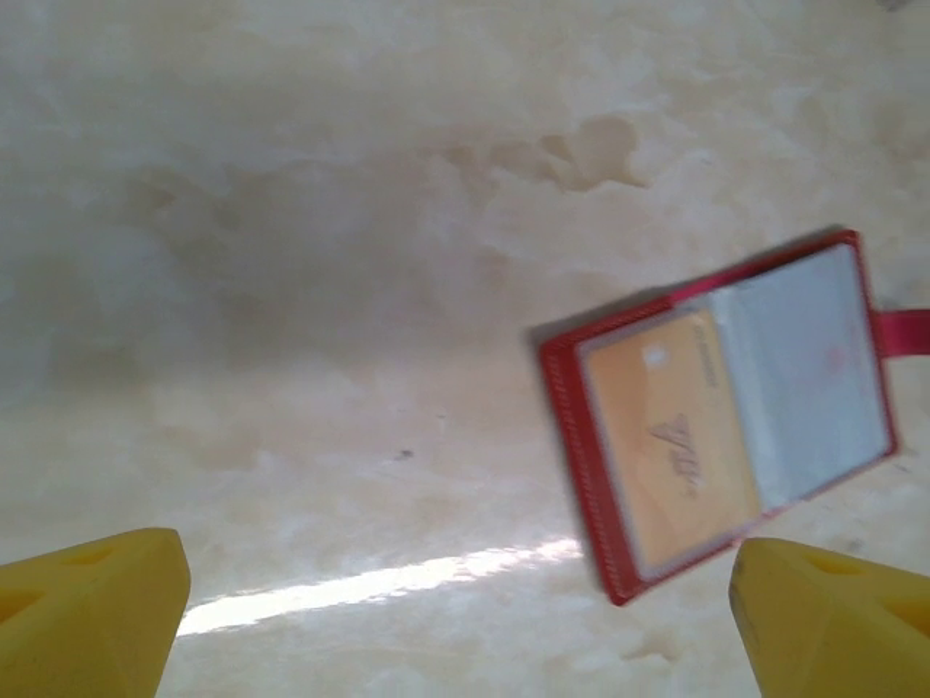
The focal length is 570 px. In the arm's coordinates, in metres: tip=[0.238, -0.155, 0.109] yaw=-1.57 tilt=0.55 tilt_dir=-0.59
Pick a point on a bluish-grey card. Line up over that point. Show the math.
Bluish-grey card: at (814, 364)
Spot straight below the gripper: (360, 456)
Gap right in the picture ≈ 0.184 m
Gap up in the picture ≈ 0.031 m
Picture right, in the arm's axes = (cos(yaw), sin(yaw)) = (cos(-1.57), sin(-1.57)) = (0.001, -1.000)
Picture up, in the arm's axes = (-sin(yaw), cos(yaw)) = (1.000, 0.001)
Move = gap right × picture right + gap up × picture up = 0.184 × (0.001, -1.000) + 0.031 × (1.000, 0.001) = (0.031, -0.184) m
New position = tip + move = (0.238, -0.155) + (0.031, -0.184) = (0.269, -0.339) m
Length of the move = √(0.031² + (-0.184)²) = 0.187 m
Lined up to begin with (within 0.02 m)? 0.187 ≥ 0.02, so no
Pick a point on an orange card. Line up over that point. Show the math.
Orange card: at (669, 442)
Spot straight below the gripper: (360, 456)
Gap right in the picture ≈ 0.113 m
Gap up in the picture ≈ 0.002 m
Picture right, in the arm's axes = (cos(yaw), sin(yaw)) = (cos(-1.57), sin(-1.57)) = (0.001, -1.000)
Picture up, in the arm's axes = (-sin(yaw), cos(yaw)) = (1.000, 0.001)
Move = gap right × picture right + gap up × picture up = 0.113 × (0.001, -1.000) + 0.002 × (1.000, 0.001) = (0.002, -0.113) m
New position = tip + move = (0.238, -0.155) + (0.002, -0.113) = (0.240, -0.268) m
Length of the move = √(0.002² + (-0.113)²) = 0.113 m
Lined up to begin with (within 0.02 m)? 0.113 ≥ 0.02, so no
